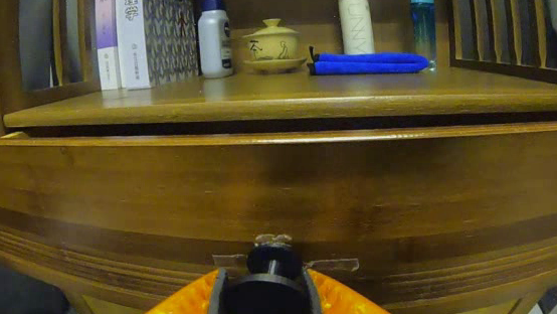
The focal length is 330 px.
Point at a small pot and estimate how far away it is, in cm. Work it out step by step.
Pixel: (268, 43)
Endpoints: (243, 40), (299, 38)
Span in the image = √((299 - 243)² + (40 - 38)²) = 56 px
Actual span ≈ 7.2 cm
Distance from the camera = focal length × actual span / span in the image = 330 × 7.2 / 56 = 42.4 cm
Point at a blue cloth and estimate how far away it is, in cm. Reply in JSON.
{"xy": [380, 63], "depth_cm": 35.1}
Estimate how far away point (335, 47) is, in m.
0.504
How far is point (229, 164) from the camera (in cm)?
14.9
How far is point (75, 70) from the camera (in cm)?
36.1
